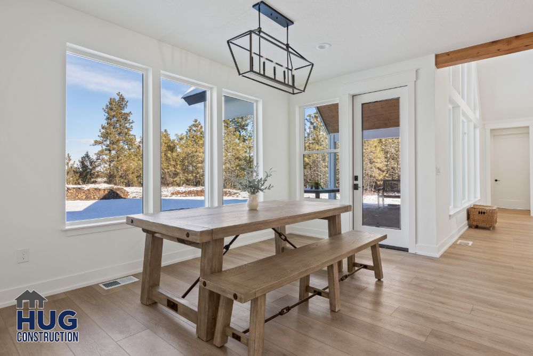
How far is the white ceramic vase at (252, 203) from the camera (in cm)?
284.6
